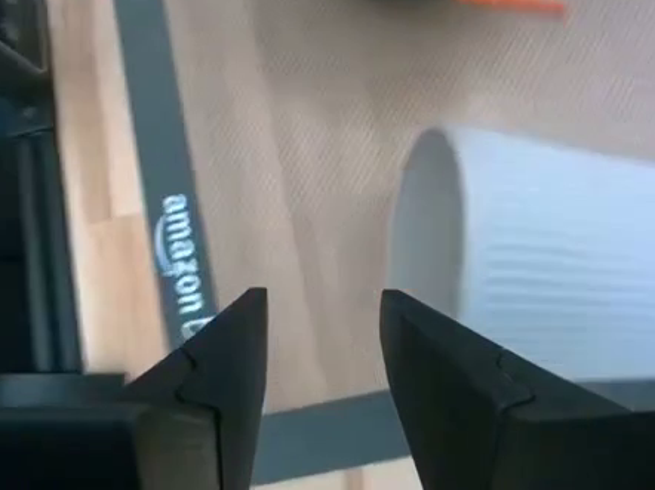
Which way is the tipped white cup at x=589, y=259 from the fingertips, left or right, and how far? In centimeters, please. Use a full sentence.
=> The off-center distance of the tipped white cup at x=589, y=259 from the gripper centerline is 7.2 cm to the right.
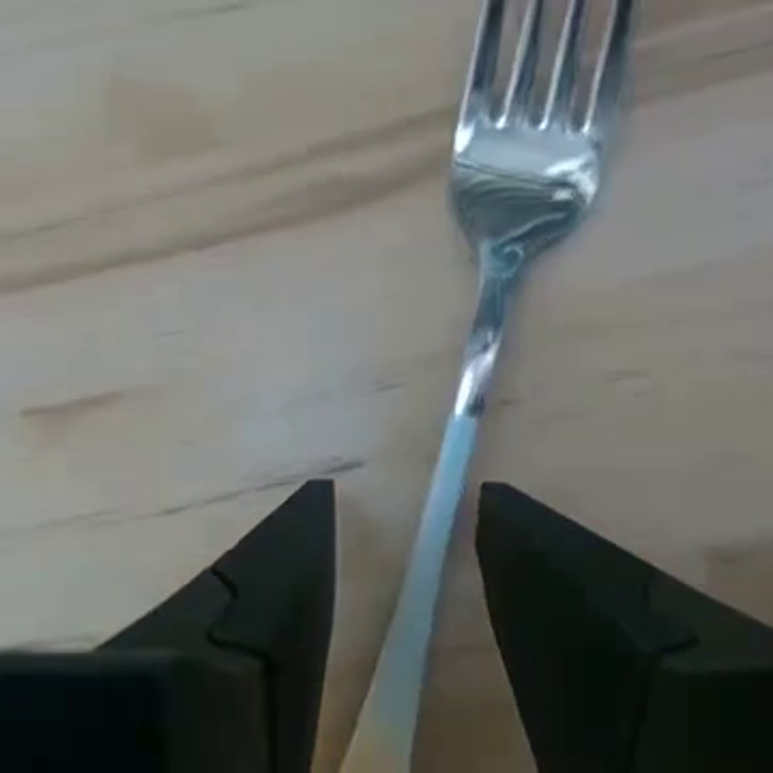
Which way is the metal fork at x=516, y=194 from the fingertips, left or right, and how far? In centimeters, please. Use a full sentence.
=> The off-center distance of the metal fork at x=516, y=194 from the gripper centerline is 1.8 cm to the right.
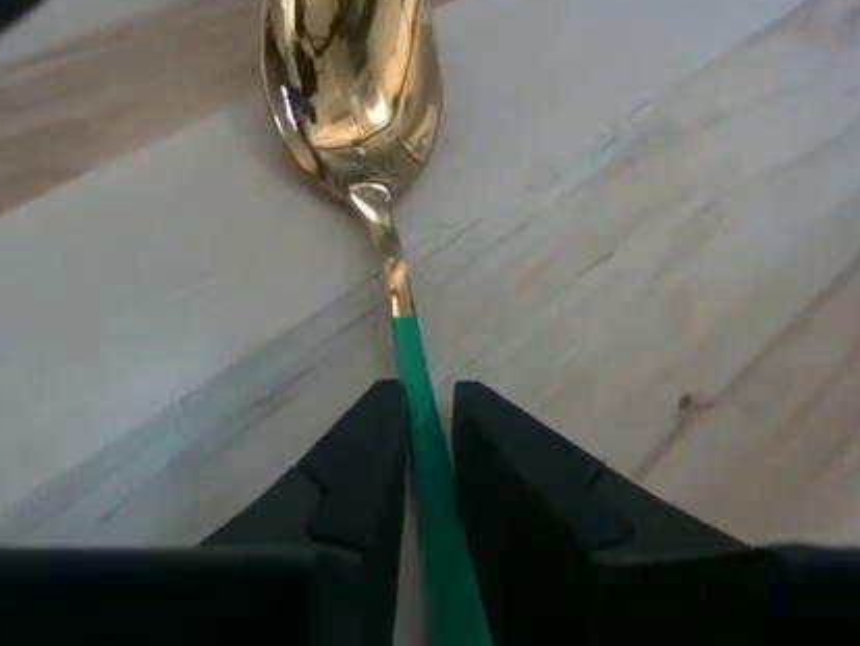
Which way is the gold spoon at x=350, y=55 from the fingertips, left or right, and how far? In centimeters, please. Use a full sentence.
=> The off-center distance of the gold spoon at x=350, y=55 from the gripper centerline is 1.4 cm to the left.
